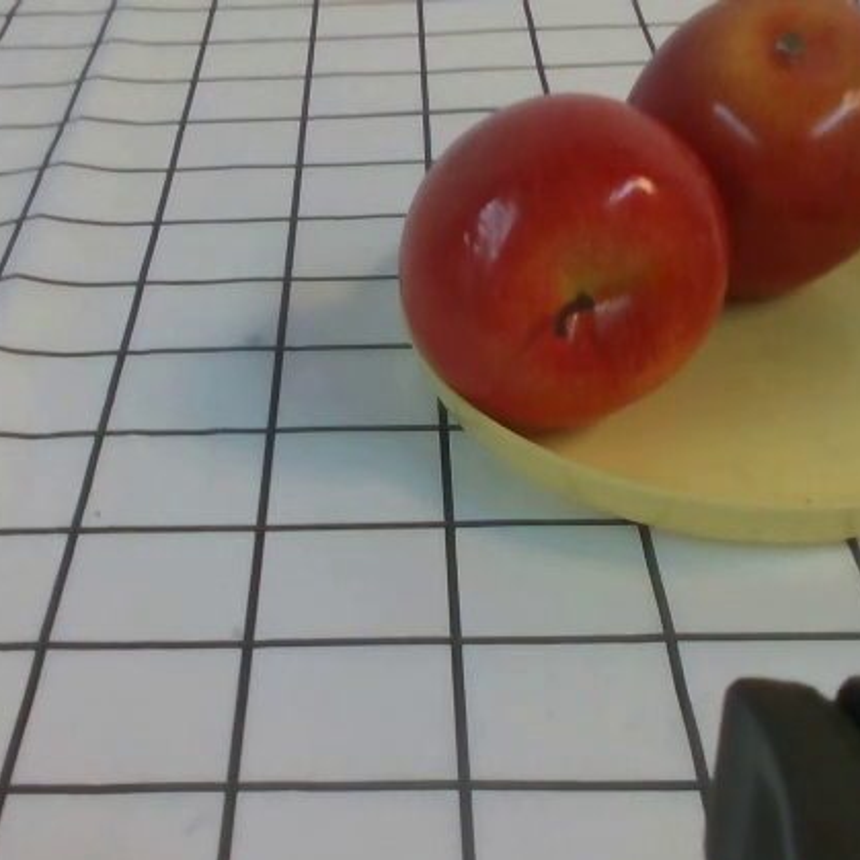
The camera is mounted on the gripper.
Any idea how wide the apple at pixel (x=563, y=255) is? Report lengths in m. about 0.08 m
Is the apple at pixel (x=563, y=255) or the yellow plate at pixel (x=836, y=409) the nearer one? the apple
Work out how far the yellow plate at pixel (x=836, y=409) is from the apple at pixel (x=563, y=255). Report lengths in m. about 0.10 m
